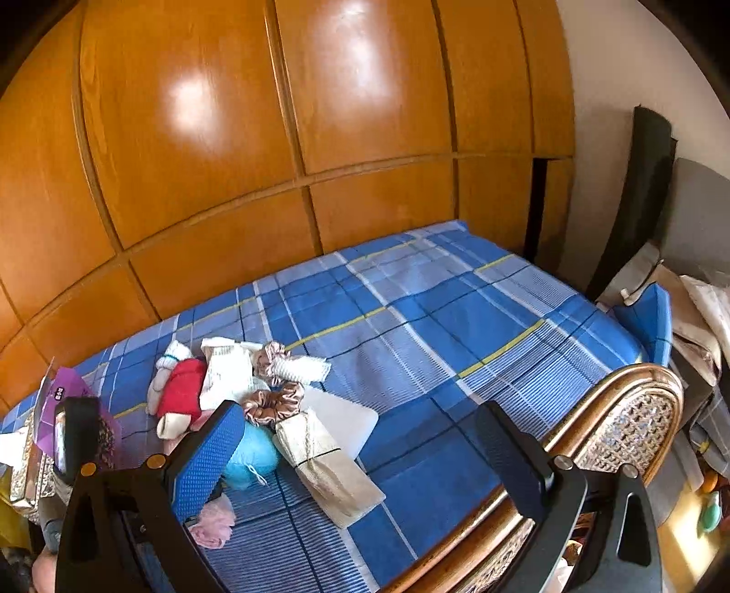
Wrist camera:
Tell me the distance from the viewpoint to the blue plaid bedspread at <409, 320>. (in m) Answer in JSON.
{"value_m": 0.378}
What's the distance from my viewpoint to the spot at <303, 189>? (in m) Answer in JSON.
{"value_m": 0.497}
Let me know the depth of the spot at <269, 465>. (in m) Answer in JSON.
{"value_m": 0.201}
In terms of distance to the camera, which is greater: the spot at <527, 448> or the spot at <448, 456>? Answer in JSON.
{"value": "spot at <448, 456>"}
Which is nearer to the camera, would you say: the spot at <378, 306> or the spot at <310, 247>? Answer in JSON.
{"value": "spot at <378, 306>"}
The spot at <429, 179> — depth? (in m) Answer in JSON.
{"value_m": 0.599}
